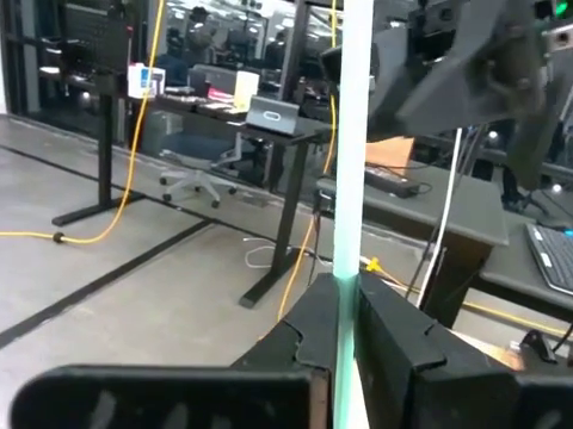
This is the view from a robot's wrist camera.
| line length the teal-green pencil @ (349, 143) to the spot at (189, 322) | 186 centimetres |
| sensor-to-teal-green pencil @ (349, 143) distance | 10 centimetres |
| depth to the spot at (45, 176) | 301 centimetres |
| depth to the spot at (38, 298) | 179 centimetres |
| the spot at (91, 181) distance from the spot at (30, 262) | 122 centimetres |
